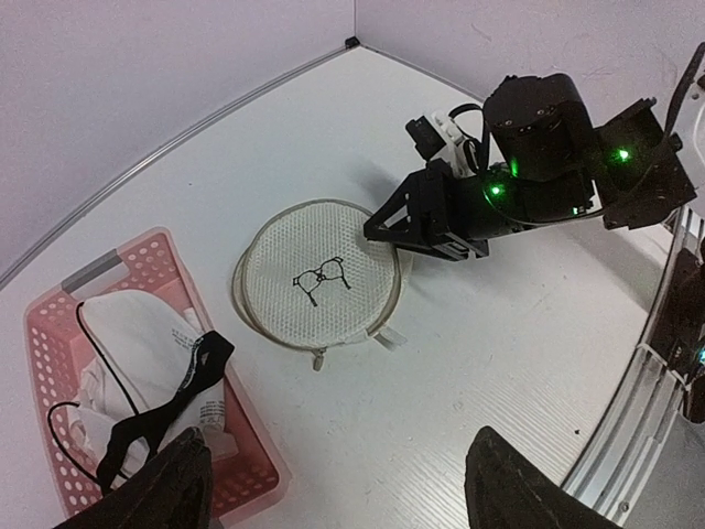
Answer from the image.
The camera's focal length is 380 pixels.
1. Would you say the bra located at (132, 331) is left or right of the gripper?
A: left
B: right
A
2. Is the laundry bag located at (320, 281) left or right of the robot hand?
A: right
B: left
B
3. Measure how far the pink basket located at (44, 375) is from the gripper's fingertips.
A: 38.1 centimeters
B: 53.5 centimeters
A
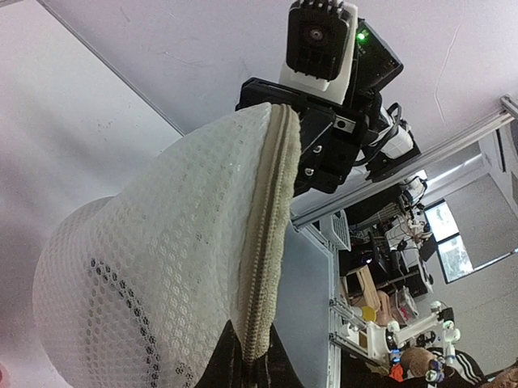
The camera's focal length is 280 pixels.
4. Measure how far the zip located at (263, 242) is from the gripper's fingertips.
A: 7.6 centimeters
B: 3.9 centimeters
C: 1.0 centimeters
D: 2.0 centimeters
B
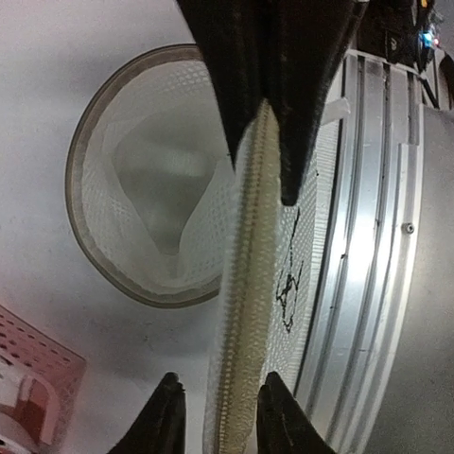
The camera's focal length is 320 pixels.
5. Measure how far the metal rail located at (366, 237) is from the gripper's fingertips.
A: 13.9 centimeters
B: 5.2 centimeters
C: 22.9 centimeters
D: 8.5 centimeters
C
